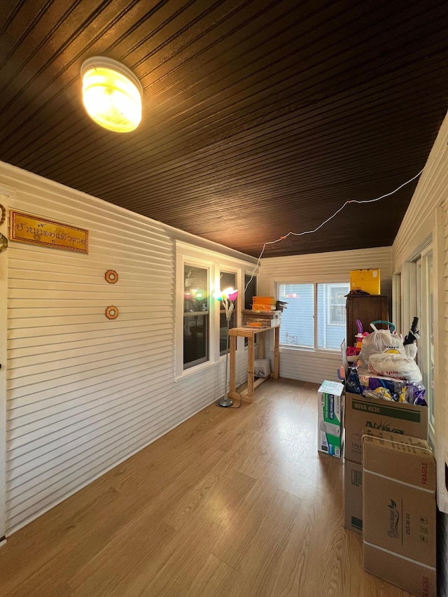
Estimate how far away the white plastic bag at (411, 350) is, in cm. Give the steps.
Edge pixels: (414, 342), (414, 360)
Real size ≈ 13.5 cm
Size in the image = 360 - 342 = 18 px
Focal length ≈ 240 px
Distance from the camera = focal length · real size / size in the image = 240 · 13.5 / 18 = 180.0 cm
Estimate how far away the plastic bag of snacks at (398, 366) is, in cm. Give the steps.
Edge pixels: (368, 359), (420, 371)
Real size ≈ 38.8 cm
Size in the image = √((420 - 368)² + (371 - 359)²) = 53 px
Distance from the camera = focal length · real size / size in the image = 240 · 38.8 / 53 = 175.7 cm
